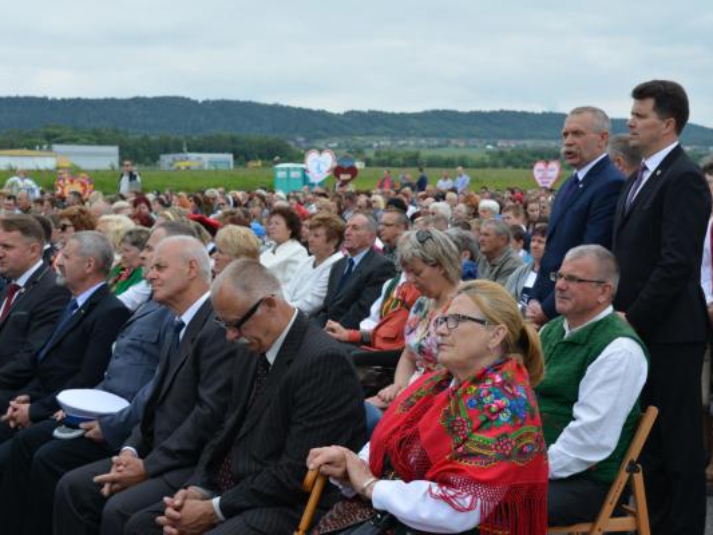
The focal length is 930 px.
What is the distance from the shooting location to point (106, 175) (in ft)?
177

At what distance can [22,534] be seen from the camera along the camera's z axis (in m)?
5.41

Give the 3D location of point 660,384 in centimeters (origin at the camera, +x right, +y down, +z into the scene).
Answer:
(153, 59, 472)

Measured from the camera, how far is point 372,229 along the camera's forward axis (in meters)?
8.03

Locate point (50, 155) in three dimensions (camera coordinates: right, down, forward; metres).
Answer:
(-21.53, -7.85, 65.27)

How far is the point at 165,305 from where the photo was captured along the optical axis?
17.4 feet

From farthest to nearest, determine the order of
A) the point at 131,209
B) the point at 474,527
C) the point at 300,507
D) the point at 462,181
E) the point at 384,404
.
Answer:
1. the point at 462,181
2. the point at 131,209
3. the point at 384,404
4. the point at 300,507
5. the point at 474,527

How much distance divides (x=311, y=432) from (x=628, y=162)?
298 cm

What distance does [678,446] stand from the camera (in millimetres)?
4705

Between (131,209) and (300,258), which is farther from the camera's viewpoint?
(131,209)

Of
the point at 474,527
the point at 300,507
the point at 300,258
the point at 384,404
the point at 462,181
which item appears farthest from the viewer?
the point at 462,181

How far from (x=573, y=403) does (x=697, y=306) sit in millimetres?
1033

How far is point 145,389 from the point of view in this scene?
17.3 feet

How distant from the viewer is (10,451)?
559 centimetres

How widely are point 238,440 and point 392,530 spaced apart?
3.47ft

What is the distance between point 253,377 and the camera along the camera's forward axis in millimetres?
4241

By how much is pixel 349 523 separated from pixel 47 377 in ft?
9.89

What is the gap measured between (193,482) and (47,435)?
5.05 ft

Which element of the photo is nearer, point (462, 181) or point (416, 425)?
point (416, 425)

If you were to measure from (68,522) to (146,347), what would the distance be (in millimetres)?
1154

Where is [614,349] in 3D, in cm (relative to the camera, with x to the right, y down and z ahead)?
(112, 36, 407)

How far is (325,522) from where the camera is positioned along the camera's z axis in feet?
12.0
